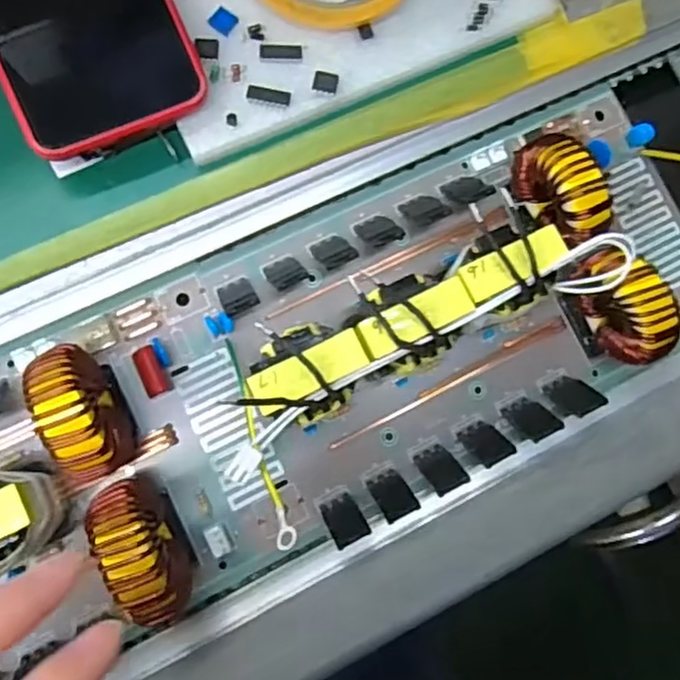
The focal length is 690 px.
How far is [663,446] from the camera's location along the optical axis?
308 mm

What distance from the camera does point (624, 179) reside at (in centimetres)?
33.4

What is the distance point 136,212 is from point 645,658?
1.30m

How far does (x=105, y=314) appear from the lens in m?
0.30

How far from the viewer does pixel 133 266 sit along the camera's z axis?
30.0 centimetres

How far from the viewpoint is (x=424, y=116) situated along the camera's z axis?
1.031 feet

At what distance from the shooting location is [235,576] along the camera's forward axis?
0.30 metres

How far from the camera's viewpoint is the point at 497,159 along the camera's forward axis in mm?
325

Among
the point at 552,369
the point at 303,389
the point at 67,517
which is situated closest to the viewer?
the point at 303,389

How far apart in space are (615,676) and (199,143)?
131.7 cm

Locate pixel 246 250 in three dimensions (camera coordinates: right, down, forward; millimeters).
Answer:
(-43, -42, 314)

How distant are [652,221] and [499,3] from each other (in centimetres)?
13.0

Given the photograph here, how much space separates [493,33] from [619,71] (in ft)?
0.24

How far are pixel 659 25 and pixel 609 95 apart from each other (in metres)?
0.04

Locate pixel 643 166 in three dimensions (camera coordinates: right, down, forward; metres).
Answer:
(0.151, -0.087, 0.335)

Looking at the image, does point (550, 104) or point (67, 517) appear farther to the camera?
point (550, 104)

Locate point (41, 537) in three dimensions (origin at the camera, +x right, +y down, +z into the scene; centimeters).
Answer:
(-11.1, 7.3, 26.4)

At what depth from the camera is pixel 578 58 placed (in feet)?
1.07

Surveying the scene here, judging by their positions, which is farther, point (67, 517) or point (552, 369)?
point (552, 369)

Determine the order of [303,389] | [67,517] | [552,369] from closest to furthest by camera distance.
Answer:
[303,389] → [67,517] → [552,369]

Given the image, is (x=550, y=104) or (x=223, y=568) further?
(x=550, y=104)

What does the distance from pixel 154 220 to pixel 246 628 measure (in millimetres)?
176

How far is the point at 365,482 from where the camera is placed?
1.016 ft
